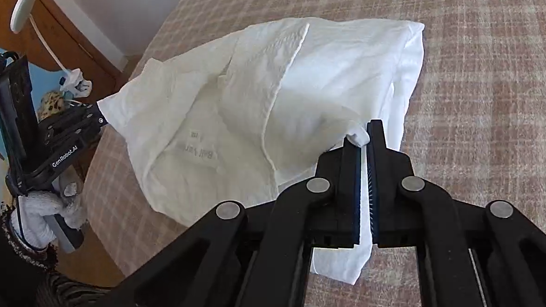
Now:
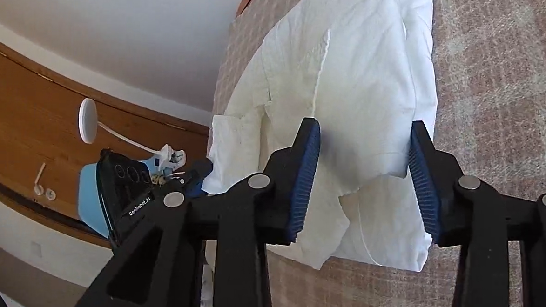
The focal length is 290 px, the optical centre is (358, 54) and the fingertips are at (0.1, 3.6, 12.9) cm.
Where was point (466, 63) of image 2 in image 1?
[429, 138]
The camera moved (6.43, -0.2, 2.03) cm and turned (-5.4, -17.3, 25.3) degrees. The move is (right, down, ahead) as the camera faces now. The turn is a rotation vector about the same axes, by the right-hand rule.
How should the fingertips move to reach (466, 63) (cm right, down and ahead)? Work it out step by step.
Same point in image 1: (429, 138)
Lens distortion: small
Without the rotation = (429, 138) rotated by (5.4, 17.3, -25.3) degrees = (556, 56)
Disparity in x = 556 - 466 = 90 px
Pixels from centre = 556 - 358 = 198 px
Depth = (focal length * move right - pixels from centre * move ahead) / disparity = (290 * 6.43 - 198 * 2.03) / 90 = (1864.7 - 401.94) / 90 = 1462.76 / 90 = 16.3 cm
Right of the camera ~ 6.4 cm
Down from the camera ~ 0.5 cm
From the fingertips = (right, down, depth) - fingertips = (6.4, 0.5, 16.3) - (0.1, 3.6, 12.9) = (6.3, -3.1, 3.4) cm
Would the fingertips close on that exact spot? no
